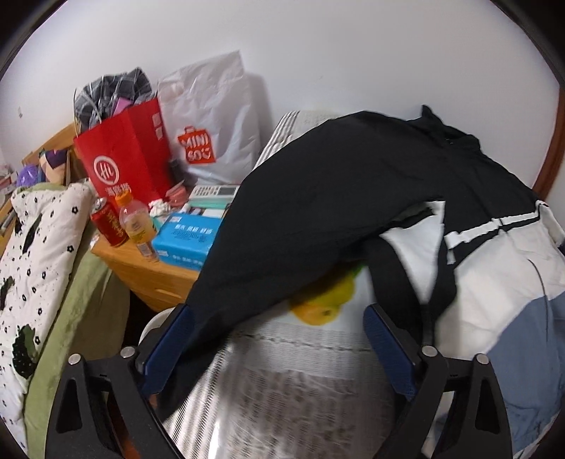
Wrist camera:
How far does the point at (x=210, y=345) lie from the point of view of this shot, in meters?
approximately 0.136 m
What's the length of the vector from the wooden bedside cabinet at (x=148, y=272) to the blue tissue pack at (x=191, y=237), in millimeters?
approximately 159 mm
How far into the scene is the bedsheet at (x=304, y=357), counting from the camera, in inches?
approximately 5.1 in
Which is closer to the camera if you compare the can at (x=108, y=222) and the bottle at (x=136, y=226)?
the bottle
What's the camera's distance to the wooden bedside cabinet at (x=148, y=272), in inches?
approximately 15.9 in
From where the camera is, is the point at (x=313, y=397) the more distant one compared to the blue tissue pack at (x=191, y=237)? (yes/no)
no
